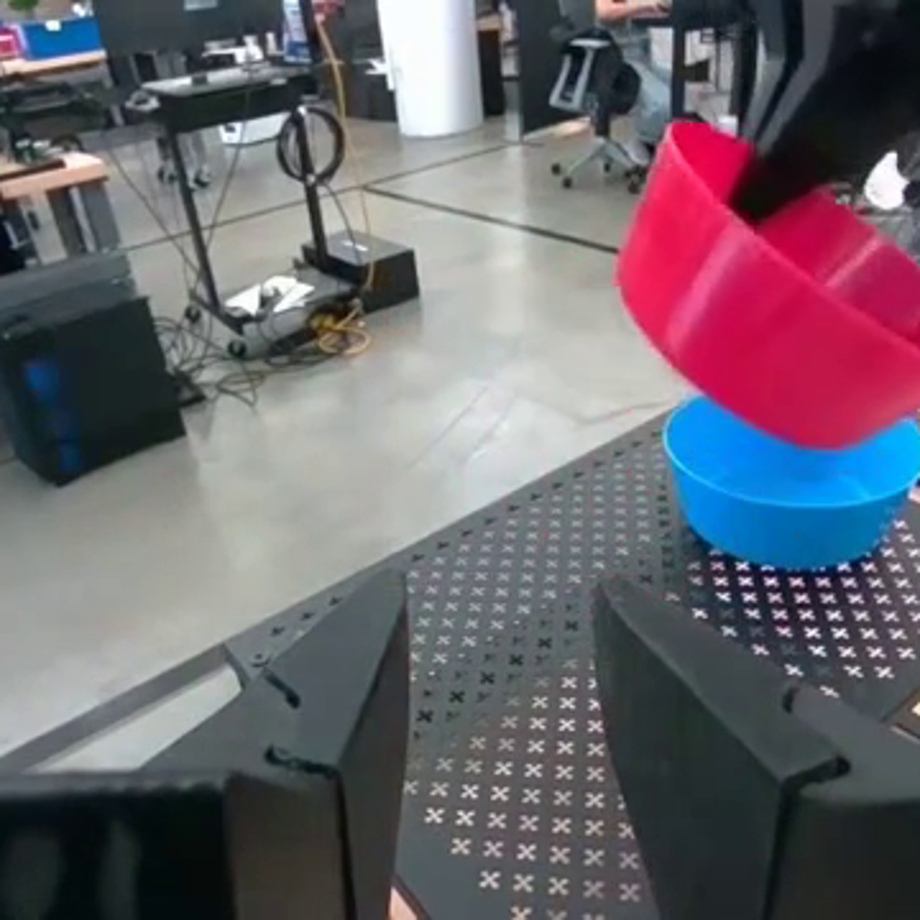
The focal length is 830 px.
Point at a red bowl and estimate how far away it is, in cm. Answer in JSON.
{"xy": [788, 307], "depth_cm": 20.1}
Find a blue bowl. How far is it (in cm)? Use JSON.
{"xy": [793, 507], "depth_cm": 35.8}
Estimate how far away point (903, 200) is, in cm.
319.0
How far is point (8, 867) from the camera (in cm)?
3.6
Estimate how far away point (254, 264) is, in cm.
382.8
